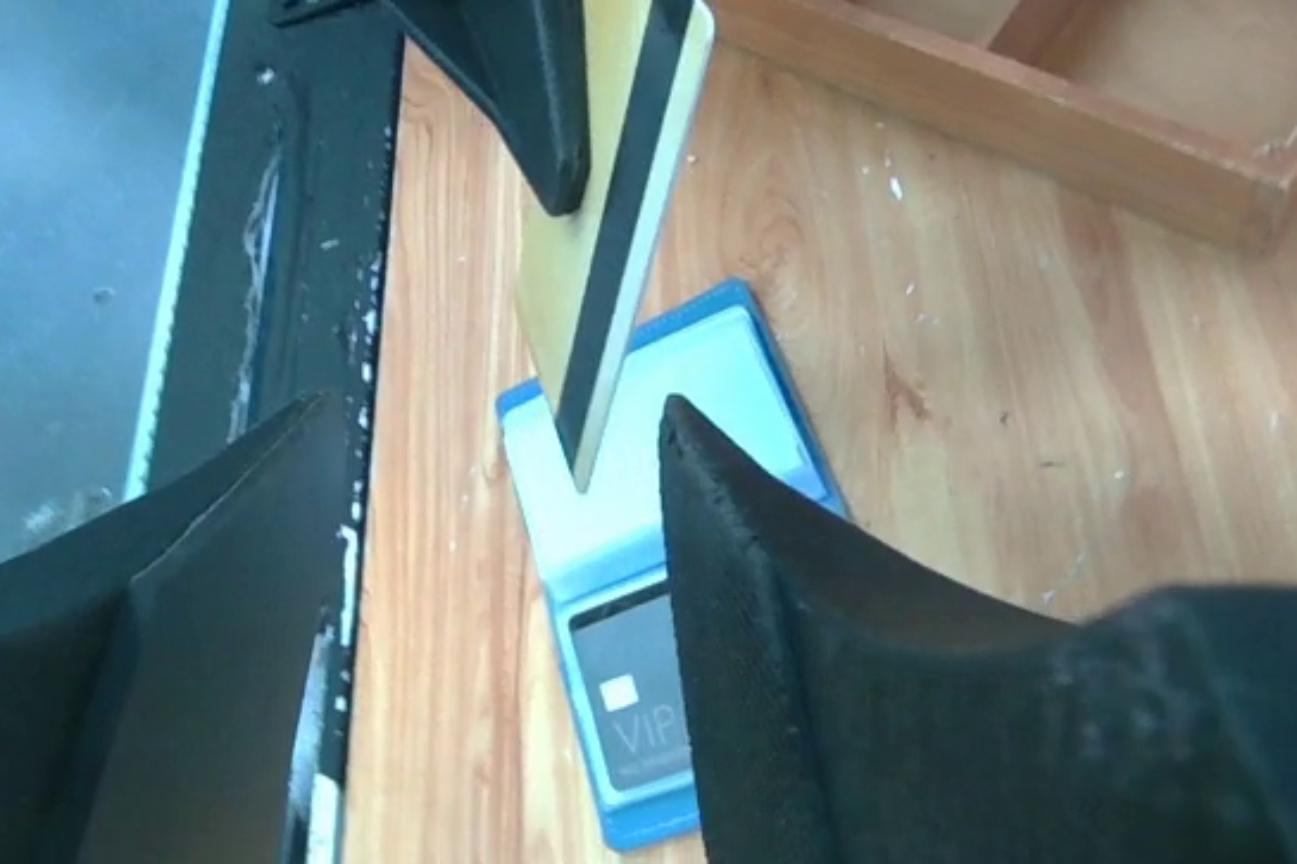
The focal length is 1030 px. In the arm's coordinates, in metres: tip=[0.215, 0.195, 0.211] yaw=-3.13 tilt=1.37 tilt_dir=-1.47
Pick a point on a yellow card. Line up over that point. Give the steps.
Yellow card: at (648, 22)
Where the gripper would land: (567, 478)
Offset right in the picture: about 0.034 m
Offset up in the picture: about 0.049 m
Picture right, in the arm's axes = (cos(yaw), sin(yaw)) = (cos(-3.13), sin(-3.13)) = (-1.000, -0.012)
Picture up, in the arm's axes = (-sin(yaw), cos(yaw)) = (0.012, -1.000)
Move = offset right * picture right + offset up * picture up = 0.034 * (-1.000, -0.012) + 0.049 * (0.012, -1.000) = (-0.033, -0.049) m
Target = tip + move = (0.215, 0.195) + (-0.033, -0.049) = (0.182, 0.146) m
Length of the move = sqrt((-0.033)^2 + (-0.049)^2) = 0.059 m
Lined up already (within 0.02 m)? 0.059 >= 0.02, so no
